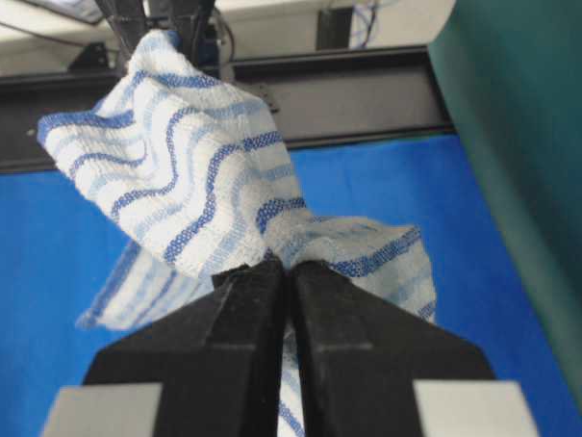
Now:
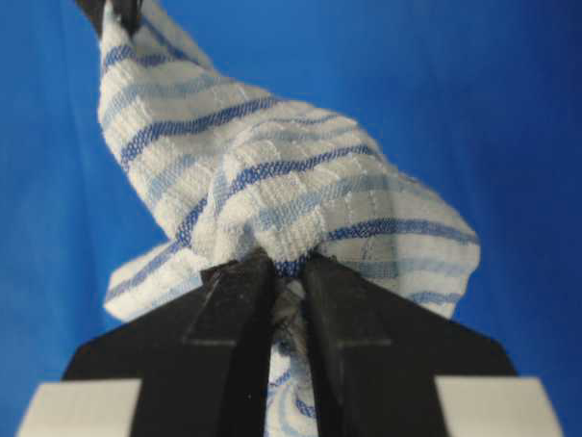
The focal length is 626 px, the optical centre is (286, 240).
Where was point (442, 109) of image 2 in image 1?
hidden
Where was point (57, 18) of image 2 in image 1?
[93, 245]
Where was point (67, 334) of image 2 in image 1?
out of view
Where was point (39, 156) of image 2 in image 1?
[71, 349]
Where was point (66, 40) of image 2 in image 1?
[99, 262]
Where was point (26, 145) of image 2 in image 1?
[61, 340]
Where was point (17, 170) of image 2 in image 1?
[52, 360]
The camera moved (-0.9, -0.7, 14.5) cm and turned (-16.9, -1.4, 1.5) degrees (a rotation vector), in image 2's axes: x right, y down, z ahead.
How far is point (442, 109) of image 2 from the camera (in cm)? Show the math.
Match in image 1: hidden, so can't triangulate
Depth by eye ≈ 47.1 cm
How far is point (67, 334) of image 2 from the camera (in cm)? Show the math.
Match in image 1: out of view, so can't triangulate
Depth by eye ≈ 41.1 cm
